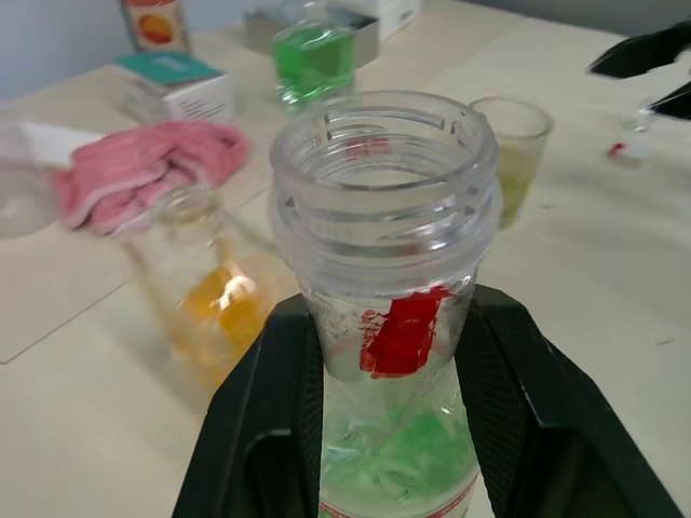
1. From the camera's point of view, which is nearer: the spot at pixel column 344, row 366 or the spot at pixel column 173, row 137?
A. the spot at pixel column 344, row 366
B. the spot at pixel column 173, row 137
A. the spot at pixel column 344, row 366
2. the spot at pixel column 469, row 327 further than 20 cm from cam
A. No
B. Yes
A. No
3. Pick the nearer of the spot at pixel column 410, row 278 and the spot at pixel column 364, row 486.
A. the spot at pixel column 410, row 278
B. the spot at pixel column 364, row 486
A. the spot at pixel column 410, row 278
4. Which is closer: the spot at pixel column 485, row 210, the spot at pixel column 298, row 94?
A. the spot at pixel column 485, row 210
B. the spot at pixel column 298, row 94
A. the spot at pixel column 485, row 210
